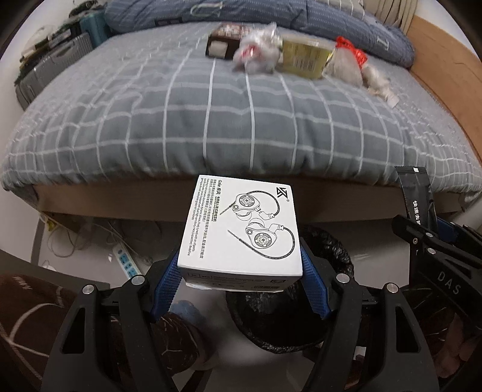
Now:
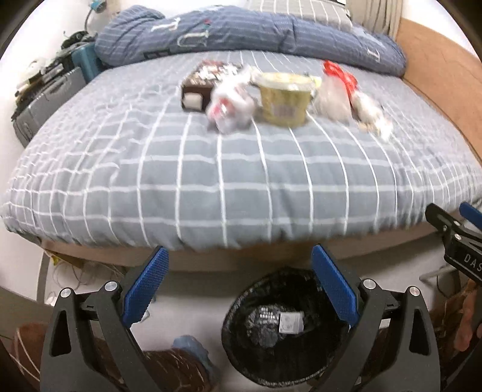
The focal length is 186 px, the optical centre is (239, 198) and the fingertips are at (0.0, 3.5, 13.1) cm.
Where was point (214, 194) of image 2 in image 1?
[245, 115]
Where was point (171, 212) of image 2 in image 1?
[199, 130]
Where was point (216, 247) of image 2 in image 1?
[241, 168]
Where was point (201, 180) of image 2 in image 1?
[231, 104]
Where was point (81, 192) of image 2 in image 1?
[96, 122]
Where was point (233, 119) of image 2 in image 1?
[259, 63]
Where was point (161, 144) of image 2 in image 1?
[189, 77]
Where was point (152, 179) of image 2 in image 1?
[181, 101]
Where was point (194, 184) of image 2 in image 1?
[225, 106]
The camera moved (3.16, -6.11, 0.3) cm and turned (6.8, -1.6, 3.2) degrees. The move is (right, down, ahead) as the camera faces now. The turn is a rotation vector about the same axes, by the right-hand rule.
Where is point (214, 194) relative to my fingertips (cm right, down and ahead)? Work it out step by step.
In image 1: (245, 115)
Lens distortion: too large to triangulate
Depth ≈ 18.7 cm
Right of the camera = (x - centre x) * depth / focal length = (214 - 239) * 18.7 / 186 = -2.5 cm
Down from the camera = (y - centre y) * depth / focal length = (194 - 198) * 18.7 / 186 = -0.4 cm
From the fingertips = (right, down, depth) - fingertips = (-2.5, -0.4, 18.7) - (0.0, 3.5, 13.1) = (-2.5, -3.9, 5.6) cm
Would closing now pinch that exact spot? no
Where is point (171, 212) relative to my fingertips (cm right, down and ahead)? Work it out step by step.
In image 1: (199, 130)
Lens distortion: too large to triangulate
Depth ≈ 18.6 cm
Right of the camera ≈ -7.1 cm
Down from the camera ≈ 1.5 cm
From the fingertips = (right, down, depth) - fingertips = (-7.1, 1.5, 18.6) - (0.0, 3.5, 13.1) = (-7.1, -2.0, 5.5) cm
Would closing now pinch that exact spot? no
